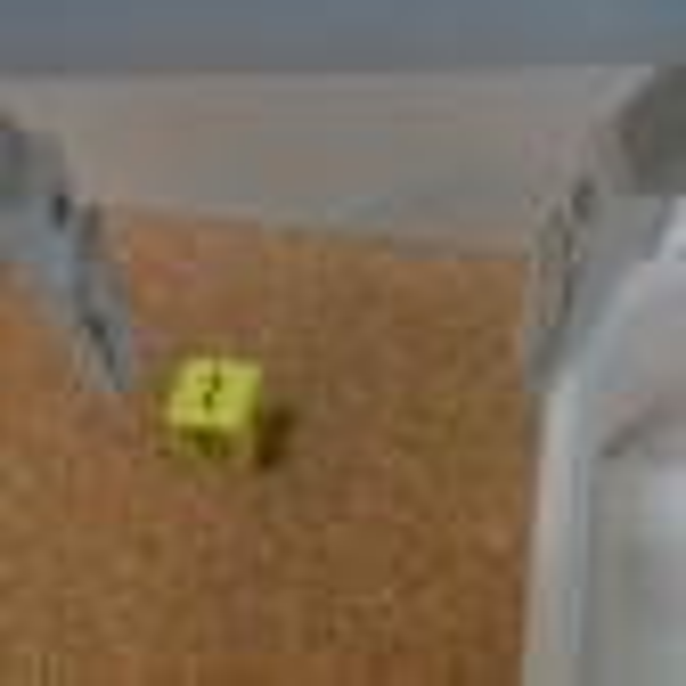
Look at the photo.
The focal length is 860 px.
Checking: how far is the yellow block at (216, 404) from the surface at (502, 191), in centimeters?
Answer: 20 cm
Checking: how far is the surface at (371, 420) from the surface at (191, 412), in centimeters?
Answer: 9 cm
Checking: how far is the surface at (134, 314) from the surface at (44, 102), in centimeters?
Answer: 14 cm
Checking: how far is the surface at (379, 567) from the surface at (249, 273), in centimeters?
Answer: 18 cm
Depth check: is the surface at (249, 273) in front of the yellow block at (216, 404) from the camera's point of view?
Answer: no
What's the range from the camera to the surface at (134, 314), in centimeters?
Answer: 45 cm
